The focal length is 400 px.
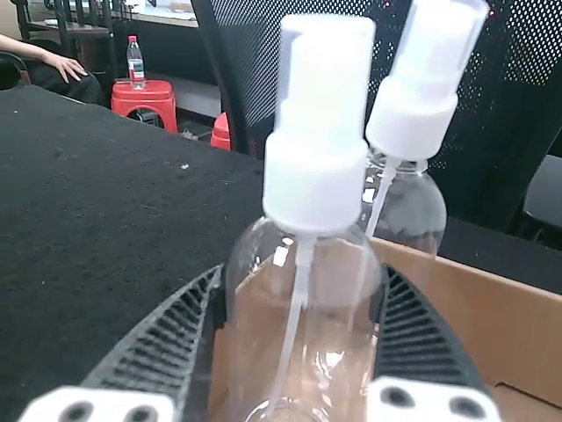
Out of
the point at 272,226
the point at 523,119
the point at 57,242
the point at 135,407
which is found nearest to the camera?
the point at 135,407

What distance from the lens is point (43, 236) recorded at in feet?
0.812

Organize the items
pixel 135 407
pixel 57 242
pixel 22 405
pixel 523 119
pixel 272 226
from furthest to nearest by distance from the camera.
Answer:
1. pixel 523 119
2. pixel 57 242
3. pixel 22 405
4. pixel 272 226
5. pixel 135 407

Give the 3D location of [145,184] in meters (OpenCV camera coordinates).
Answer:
(-0.101, -0.017, 0.305)

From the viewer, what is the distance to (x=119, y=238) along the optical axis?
24.9 cm

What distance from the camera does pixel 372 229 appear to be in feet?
0.444

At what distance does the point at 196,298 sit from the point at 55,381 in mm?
107

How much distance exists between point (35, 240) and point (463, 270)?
0.781 ft

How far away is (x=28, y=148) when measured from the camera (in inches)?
13.52

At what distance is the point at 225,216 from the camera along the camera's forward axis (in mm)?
276

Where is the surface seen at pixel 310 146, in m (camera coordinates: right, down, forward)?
(0.007, -0.013, 0.087)

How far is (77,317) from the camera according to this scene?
7.78 inches

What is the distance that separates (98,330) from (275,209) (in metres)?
0.140

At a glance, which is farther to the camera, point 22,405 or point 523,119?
point 523,119

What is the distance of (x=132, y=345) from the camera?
9.0 centimetres

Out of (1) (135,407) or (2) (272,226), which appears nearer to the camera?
(1) (135,407)

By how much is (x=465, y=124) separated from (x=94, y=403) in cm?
42.6

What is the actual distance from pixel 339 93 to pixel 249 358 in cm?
7.7

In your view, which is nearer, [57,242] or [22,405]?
[22,405]

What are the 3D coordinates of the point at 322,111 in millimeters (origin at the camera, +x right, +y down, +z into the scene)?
(10, -20, 83)

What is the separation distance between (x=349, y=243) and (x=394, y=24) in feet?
1.158

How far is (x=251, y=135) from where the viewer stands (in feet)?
1.905

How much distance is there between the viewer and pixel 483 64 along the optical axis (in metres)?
0.371
